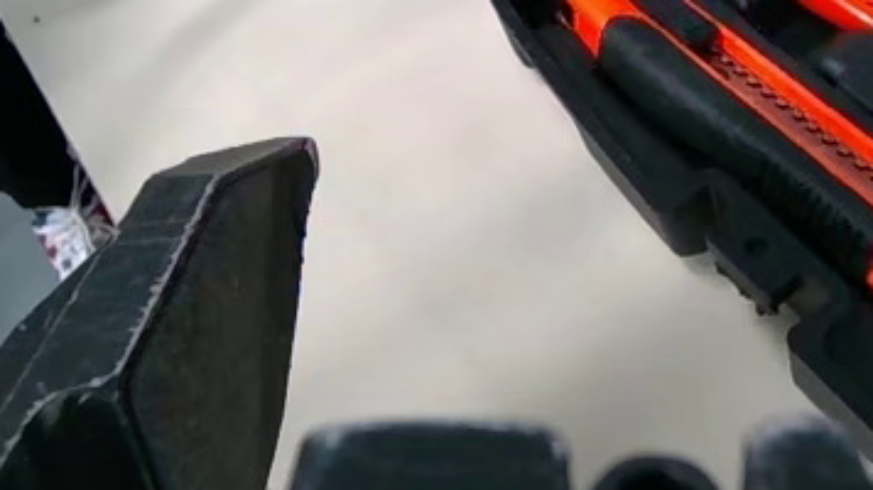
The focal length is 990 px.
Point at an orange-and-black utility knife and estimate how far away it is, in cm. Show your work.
Pixel: (700, 79)
Edge pixels: (726, 168), (799, 82)
Apparent size = sqrt((799 - 726)**2 + (168 - 82)**2) = 113 px
Physical size ~ 2.6 cm
Distance = focal length * physical size / apparent size = 990 * 2.6 / 113 = 22.8 cm
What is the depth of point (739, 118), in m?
0.214
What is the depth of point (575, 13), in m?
0.250
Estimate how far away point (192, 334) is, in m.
0.068
